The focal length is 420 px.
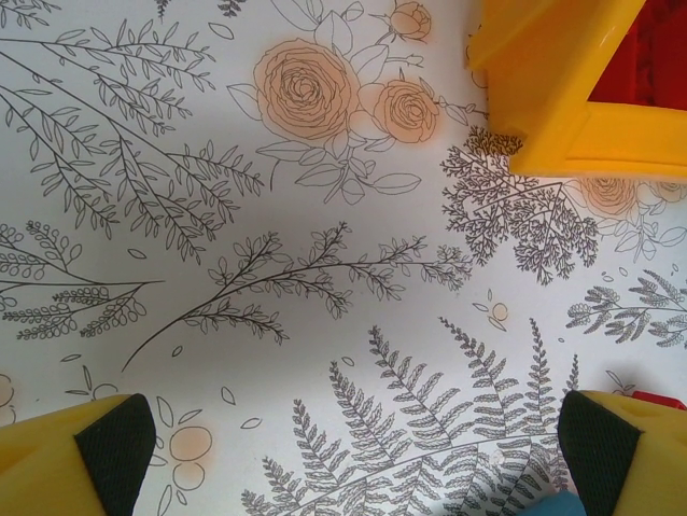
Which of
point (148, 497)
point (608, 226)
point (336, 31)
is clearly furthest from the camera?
point (608, 226)

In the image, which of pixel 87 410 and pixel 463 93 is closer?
pixel 87 410

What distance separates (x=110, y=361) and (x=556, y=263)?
178 mm

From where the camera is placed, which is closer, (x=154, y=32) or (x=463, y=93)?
(x=154, y=32)

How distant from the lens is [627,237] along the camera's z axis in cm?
19.8

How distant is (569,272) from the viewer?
18.5 centimetres

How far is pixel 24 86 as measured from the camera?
130 mm

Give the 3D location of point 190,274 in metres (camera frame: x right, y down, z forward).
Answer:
(-0.051, 0.005, 0.139)

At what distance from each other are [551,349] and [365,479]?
96 millimetres

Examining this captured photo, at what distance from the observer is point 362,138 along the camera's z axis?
0.532ft

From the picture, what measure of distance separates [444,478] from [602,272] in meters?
0.117

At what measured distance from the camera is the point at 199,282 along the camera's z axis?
140 mm

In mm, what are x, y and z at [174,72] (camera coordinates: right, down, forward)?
(-58, -64, 144)

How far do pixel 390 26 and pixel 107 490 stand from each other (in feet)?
0.584

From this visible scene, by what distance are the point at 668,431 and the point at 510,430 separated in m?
0.109

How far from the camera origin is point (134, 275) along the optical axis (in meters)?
0.134

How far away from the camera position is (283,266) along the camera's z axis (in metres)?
0.149

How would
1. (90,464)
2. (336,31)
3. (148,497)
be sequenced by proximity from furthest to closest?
(336,31) → (148,497) → (90,464)

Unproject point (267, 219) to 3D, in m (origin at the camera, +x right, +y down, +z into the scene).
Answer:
(-0.027, -0.014, 0.148)

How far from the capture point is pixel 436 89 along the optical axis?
17.4cm

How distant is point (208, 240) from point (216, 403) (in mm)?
54

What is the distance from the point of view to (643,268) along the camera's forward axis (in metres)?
0.199

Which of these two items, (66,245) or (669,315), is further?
(669,315)
